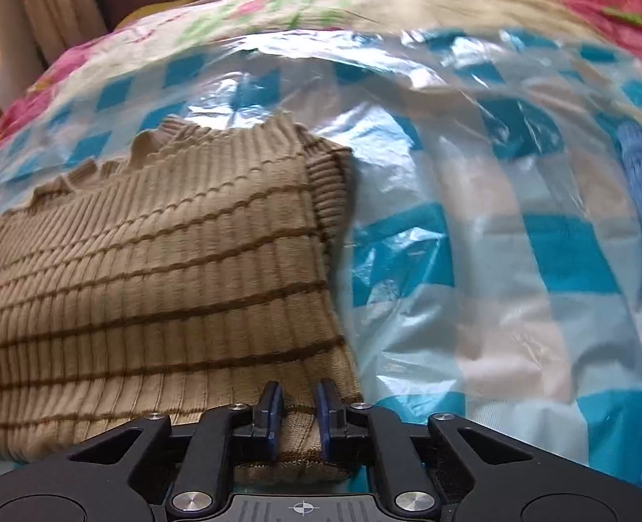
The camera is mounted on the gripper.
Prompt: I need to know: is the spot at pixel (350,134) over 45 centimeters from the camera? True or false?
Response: False

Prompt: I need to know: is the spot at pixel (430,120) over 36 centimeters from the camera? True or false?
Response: False

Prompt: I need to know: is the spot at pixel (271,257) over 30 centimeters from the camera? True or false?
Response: False

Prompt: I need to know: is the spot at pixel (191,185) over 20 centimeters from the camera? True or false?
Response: True

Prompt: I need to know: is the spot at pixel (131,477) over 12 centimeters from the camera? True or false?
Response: False

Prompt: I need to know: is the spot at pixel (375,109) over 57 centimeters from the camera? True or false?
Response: False

